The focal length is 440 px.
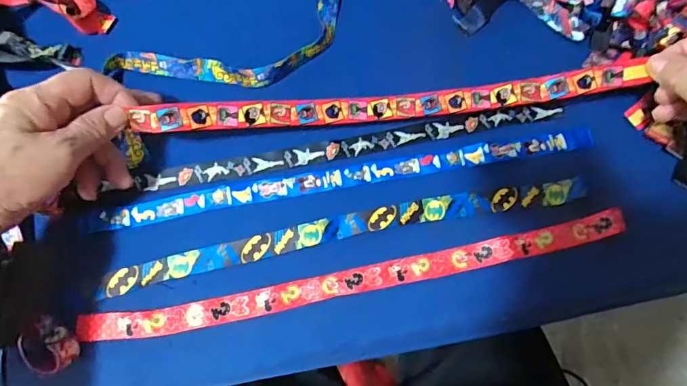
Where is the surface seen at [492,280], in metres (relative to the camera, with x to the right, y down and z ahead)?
(0.122, 0.071, 0.364)

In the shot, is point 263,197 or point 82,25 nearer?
point 263,197

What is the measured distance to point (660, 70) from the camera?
0.36 meters

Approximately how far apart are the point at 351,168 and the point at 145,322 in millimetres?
208

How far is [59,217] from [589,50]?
0.51m

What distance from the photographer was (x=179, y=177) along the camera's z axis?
1.265ft

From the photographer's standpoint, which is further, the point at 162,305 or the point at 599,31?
the point at 599,31

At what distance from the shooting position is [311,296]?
35.2cm

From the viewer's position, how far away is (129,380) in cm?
34.0

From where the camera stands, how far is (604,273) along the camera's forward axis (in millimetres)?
372

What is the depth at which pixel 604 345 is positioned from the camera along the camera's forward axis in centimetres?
102.5

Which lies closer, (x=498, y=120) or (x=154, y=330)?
(x=154, y=330)

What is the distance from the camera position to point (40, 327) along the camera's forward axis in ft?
1.13

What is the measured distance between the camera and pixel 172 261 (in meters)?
0.36

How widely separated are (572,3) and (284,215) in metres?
0.35

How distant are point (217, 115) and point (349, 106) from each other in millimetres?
110

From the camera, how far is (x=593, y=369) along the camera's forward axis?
3.385 feet

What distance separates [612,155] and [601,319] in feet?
2.55

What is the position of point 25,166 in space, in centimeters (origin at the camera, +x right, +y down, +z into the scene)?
(-19.6, -1.6, 27.3)

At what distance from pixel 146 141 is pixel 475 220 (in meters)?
0.29

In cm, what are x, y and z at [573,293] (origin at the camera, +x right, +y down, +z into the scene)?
(19.2, 8.4, 37.1)
